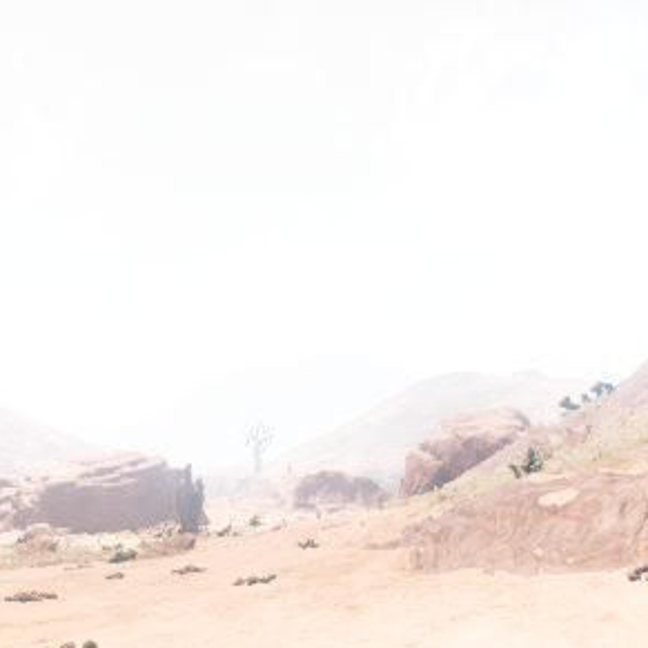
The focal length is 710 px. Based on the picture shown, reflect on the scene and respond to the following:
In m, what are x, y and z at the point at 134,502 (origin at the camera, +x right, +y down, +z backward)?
(-11.31, 10.70, -41.03)

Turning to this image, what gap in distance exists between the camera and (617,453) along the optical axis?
32.1 feet

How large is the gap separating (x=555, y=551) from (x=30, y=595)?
691 cm

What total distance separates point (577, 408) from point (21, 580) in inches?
532

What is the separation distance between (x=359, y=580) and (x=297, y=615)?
2.34 meters

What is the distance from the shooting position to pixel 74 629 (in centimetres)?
723

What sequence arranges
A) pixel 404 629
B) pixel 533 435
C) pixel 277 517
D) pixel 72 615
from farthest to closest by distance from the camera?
pixel 277 517 > pixel 533 435 > pixel 72 615 > pixel 404 629

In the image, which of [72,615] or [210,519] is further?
[210,519]

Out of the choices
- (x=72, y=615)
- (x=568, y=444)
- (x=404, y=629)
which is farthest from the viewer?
(x=568, y=444)

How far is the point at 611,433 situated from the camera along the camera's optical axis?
38.3 ft

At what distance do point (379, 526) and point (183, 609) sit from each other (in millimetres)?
4920

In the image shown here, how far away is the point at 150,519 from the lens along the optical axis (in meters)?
41.2

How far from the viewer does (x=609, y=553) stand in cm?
756

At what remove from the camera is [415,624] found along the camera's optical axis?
6436mm

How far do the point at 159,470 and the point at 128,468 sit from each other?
200 cm

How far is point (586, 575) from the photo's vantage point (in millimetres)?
7189

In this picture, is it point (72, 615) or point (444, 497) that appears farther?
point (444, 497)

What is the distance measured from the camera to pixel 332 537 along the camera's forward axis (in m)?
12.7

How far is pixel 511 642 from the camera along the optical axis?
5376 millimetres

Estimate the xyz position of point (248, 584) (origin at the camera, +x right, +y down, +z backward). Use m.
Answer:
(-1.05, 3.57, -9.44)

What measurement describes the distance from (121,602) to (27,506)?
33665 millimetres

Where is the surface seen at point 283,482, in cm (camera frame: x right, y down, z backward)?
(-318, 1209, -5284)
